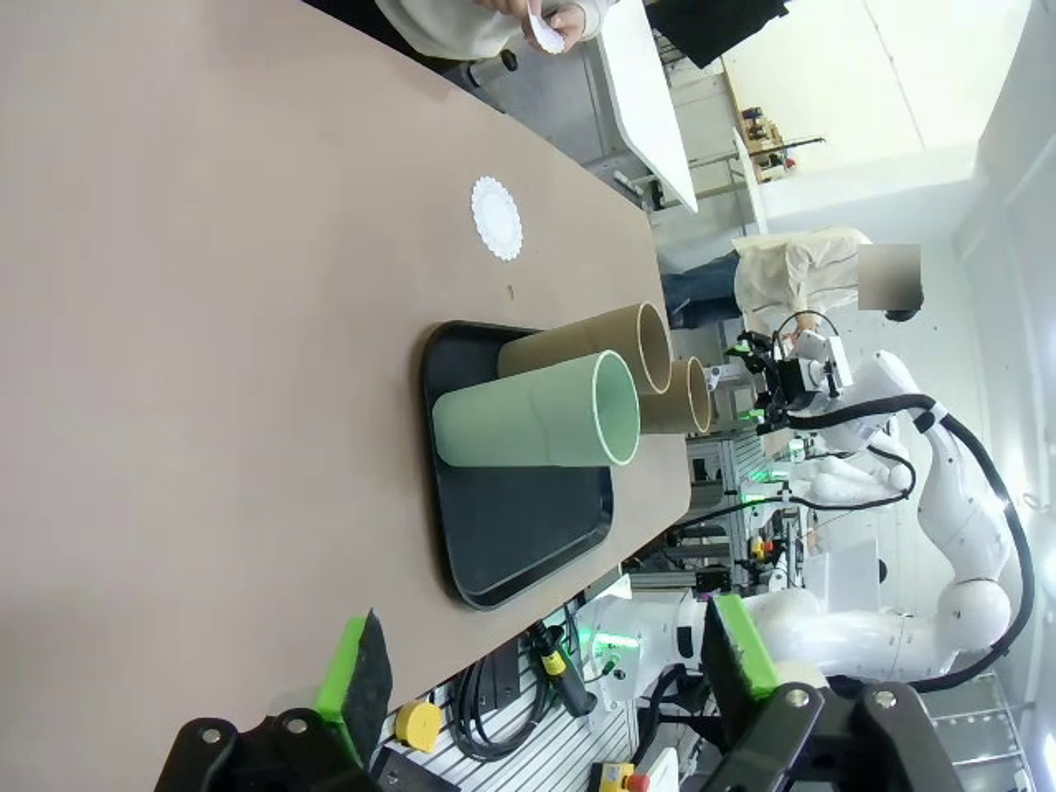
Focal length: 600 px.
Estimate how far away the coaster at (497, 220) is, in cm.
67.8
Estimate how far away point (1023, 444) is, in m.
2.99
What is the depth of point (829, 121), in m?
4.18
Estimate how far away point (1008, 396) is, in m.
3.21
